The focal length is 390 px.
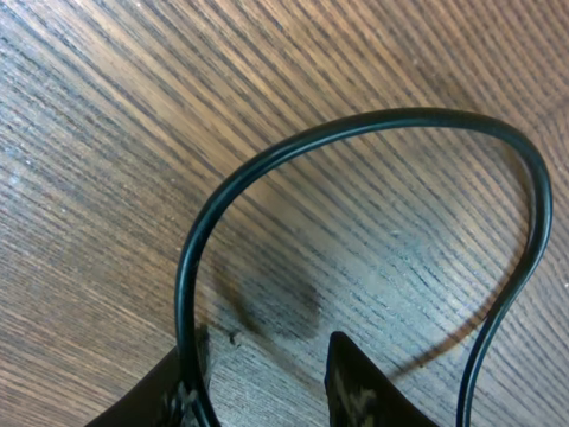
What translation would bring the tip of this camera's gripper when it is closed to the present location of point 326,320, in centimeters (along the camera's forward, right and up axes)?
(1.0, 1.5, 0.5)

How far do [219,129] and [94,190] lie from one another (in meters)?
0.030

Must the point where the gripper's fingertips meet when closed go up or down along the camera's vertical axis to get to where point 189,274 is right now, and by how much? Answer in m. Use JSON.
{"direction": "up", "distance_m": 0.021}

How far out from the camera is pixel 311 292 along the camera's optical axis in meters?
0.100

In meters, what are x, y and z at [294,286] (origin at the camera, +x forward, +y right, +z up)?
(0.099, 0.002, -0.019)

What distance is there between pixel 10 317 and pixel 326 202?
79 millimetres

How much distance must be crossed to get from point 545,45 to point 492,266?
0.057m

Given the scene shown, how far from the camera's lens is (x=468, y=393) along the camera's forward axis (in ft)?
0.406

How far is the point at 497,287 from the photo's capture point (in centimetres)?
11.3

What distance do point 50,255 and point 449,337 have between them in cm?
11.0

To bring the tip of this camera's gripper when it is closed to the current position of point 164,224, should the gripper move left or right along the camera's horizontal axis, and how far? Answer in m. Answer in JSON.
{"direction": "left", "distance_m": 0.024}

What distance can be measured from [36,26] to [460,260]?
0.111 metres

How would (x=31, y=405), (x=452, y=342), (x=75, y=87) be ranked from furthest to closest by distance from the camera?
(x=452, y=342) → (x=31, y=405) → (x=75, y=87)

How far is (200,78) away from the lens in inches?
3.05

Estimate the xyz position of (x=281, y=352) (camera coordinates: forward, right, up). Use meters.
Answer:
(0.106, -0.001, -0.038)

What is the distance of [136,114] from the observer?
77 millimetres

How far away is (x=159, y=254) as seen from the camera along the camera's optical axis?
89 millimetres

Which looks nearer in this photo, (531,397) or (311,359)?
(311,359)

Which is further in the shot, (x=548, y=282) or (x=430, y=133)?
(x=548, y=282)

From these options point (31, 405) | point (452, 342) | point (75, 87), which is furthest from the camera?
point (452, 342)

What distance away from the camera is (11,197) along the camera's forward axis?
78mm

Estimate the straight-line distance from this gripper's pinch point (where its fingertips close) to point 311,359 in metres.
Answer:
0.019

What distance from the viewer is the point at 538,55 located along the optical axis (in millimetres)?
90

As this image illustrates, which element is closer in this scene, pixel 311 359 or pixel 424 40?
pixel 424 40

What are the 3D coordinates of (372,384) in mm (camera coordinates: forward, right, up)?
(67, 15, -30)

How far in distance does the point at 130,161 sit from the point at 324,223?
0.046 metres

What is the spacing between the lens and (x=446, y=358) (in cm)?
11.9
